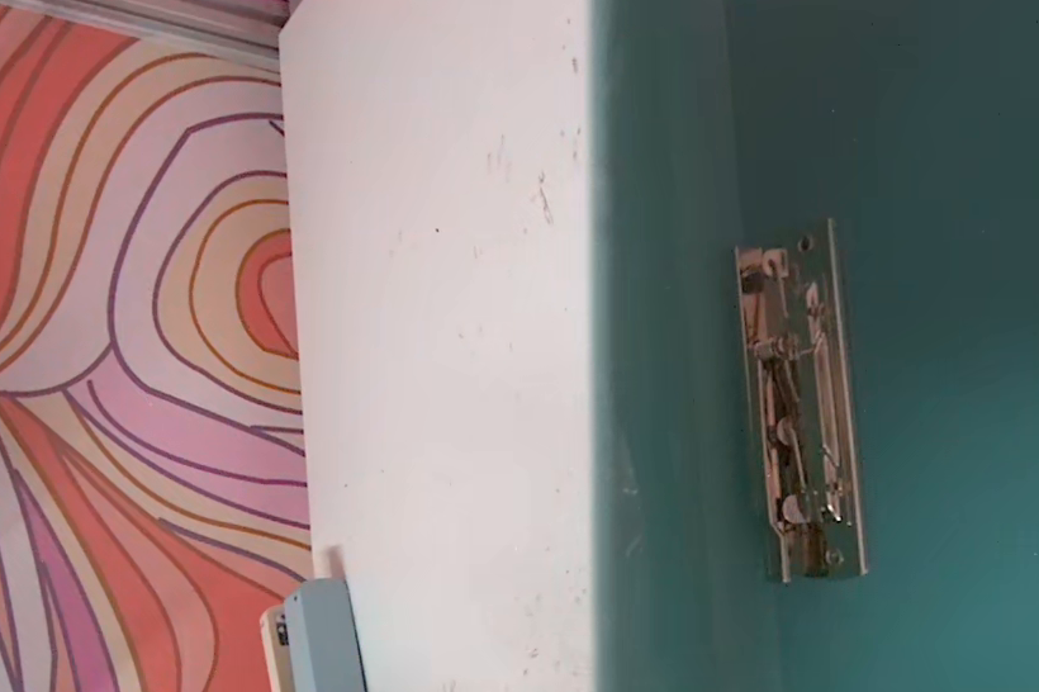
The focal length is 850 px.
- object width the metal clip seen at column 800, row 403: 0.029 m
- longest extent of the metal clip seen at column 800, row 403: 0.096 m
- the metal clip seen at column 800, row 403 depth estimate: 0.259 m
